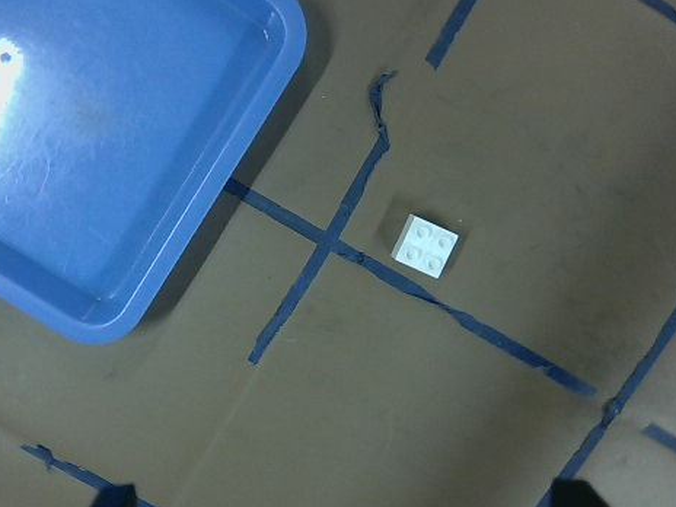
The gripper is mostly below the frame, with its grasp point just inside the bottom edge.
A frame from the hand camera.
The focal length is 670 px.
Q1. What's the horizontal offset of the blue tray located at x=51, y=79 from the tool tip in this view? Use a full sentence.
A1. To line the gripper up with the blue tray located at x=51, y=79, it needs to move 171 mm to the left.

Q2. In the direction the gripper is pointing, how far off is the blue tray located at x=51, y=79? Use a full sentence.
A2. Only counting the approach direction, the blue tray located at x=51, y=79 is forward of the fingertip plane by 302 mm.

Q3. Identify whether the end effector should move up or down in the wrist image to point at the blue tray located at x=51, y=79. Use a full sentence.
A3. Pointing the TCP at the blue tray located at x=51, y=79 means moving it in the image up.

